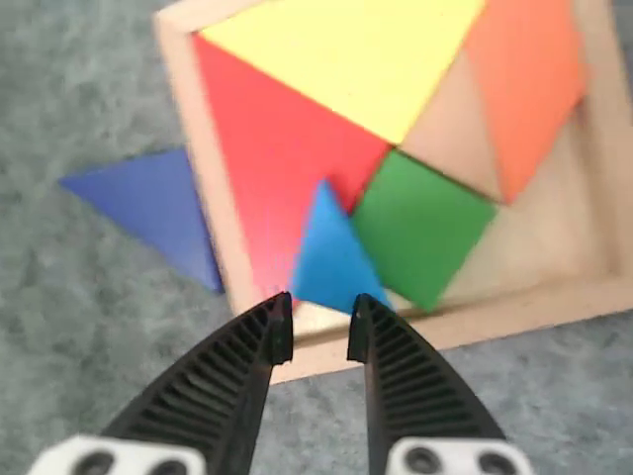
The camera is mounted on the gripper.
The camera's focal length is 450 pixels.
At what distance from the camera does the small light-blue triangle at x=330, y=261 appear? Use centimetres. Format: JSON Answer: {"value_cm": 13}
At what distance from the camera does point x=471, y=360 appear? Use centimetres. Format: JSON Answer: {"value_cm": 15}
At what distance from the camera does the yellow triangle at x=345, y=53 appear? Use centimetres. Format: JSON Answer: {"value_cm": 14}
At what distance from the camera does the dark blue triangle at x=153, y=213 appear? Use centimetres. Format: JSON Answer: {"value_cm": 15}
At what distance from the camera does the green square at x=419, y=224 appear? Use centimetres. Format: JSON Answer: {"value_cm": 14}
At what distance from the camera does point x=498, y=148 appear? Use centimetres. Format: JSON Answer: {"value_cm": 13}
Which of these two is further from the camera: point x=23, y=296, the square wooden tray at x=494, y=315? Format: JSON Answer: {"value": "point x=23, y=296"}
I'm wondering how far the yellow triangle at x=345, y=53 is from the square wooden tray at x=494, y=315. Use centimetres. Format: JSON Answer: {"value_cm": 9}
